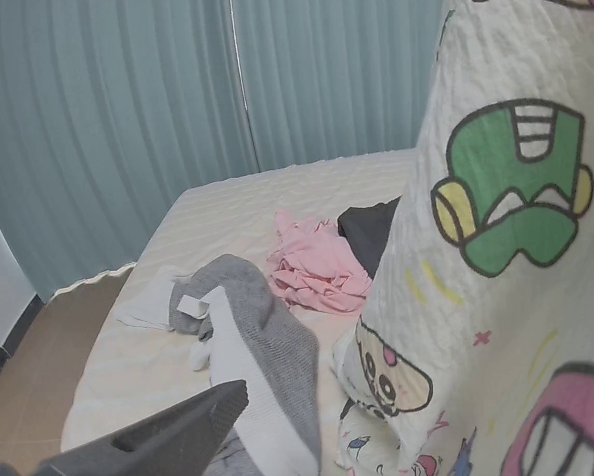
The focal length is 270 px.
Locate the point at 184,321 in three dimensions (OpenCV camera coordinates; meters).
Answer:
(-0.174, 0.121, 0.398)

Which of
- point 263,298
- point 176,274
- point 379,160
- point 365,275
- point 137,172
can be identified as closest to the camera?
point 263,298

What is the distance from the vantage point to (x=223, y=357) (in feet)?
0.828

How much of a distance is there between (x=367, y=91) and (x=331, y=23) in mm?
416

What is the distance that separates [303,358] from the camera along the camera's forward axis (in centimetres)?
26.7

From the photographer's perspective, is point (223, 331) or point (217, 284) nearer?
point (223, 331)

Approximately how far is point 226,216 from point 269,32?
1.002 meters

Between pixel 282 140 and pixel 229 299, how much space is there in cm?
127.3

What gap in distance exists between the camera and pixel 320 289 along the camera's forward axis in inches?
14.96

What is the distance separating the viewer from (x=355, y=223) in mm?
420

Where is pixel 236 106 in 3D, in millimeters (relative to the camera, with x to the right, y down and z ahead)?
(-322, -644, 1297)

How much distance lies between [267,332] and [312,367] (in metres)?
0.063

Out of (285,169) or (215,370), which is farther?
(285,169)

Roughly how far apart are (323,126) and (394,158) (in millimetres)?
535

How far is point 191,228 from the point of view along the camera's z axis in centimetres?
78.8

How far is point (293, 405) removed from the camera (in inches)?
9.08

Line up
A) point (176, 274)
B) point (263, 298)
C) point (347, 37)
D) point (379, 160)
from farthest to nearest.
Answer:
point (347, 37) → point (379, 160) → point (176, 274) → point (263, 298)

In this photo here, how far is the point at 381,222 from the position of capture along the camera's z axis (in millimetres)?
394

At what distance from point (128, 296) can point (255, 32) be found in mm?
1258

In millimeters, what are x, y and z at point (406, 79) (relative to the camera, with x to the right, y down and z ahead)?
(596, -957, 1367)

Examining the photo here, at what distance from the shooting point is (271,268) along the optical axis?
1.649 ft

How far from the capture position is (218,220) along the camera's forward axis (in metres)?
0.793

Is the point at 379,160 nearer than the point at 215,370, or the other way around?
the point at 215,370
